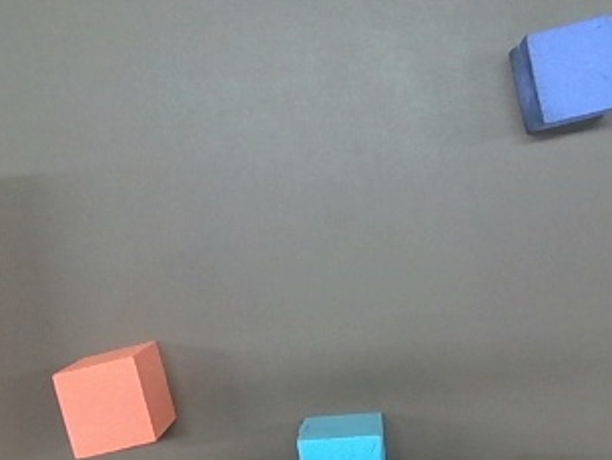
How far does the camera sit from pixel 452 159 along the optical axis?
1.867ft

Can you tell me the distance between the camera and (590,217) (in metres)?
0.563

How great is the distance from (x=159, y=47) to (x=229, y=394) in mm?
261

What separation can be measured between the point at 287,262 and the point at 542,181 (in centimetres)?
19.6

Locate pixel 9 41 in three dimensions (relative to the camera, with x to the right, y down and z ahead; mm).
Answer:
(-215, -136, 591)

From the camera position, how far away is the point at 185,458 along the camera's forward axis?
0.594m

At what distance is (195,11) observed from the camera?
1.902ft

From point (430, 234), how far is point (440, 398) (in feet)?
0.409

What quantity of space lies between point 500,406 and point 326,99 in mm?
263

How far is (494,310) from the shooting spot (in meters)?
0.571

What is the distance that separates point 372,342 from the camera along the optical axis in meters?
0.579

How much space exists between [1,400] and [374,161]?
1.114 feet

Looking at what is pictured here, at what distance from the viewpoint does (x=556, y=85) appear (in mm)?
505

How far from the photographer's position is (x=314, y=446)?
1.704 feet

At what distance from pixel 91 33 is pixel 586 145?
36.9 centimetres

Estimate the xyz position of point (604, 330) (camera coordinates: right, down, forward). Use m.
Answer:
(0.224, 0.075, 0.565)

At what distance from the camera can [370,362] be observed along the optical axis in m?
0.580

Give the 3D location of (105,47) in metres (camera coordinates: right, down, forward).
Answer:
(-0.145, -0.131, 0.586)
